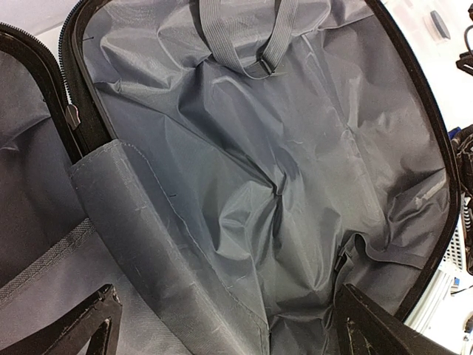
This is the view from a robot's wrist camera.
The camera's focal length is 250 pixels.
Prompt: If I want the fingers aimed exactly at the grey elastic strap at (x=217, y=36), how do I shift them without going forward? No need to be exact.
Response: Move 0.01 m left and 0.11 m up to align with the grey elastic strap at (x=217, y=36).

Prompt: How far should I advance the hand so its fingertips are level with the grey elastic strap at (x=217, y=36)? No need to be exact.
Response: Looks like 0.19 m.

